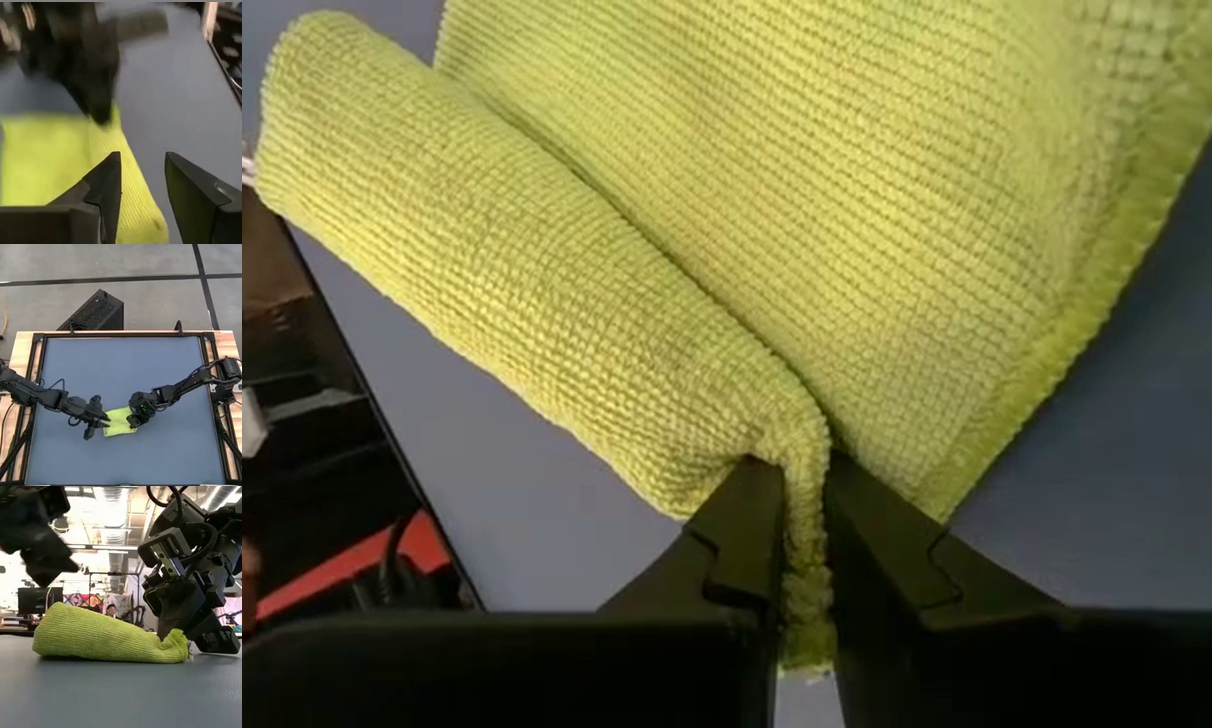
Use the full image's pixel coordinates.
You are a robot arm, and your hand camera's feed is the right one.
1. You're trying to reach the roll at [513, 304]. Move left or right?
left
2. The roll at [513, 304]: still ahead of the fingertips after they advance 0.95 centimeters in the direction they face? Yes or no?
yes
